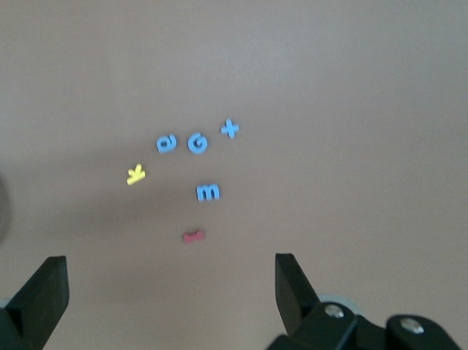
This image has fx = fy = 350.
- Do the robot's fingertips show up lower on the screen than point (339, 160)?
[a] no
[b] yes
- b
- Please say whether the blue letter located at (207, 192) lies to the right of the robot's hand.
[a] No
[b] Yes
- b
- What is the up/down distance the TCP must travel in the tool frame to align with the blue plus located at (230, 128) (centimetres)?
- 1.6cm up
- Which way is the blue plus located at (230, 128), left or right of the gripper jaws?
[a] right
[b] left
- a
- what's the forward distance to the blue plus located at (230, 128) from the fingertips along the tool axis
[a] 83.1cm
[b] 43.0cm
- b
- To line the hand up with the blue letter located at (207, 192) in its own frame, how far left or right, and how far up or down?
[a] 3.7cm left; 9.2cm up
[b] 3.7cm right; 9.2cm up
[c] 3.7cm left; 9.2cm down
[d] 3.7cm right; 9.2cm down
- d
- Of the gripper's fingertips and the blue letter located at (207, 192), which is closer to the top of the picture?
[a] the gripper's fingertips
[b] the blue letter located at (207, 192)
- b
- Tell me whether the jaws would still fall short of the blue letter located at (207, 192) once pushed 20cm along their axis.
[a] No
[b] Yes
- b
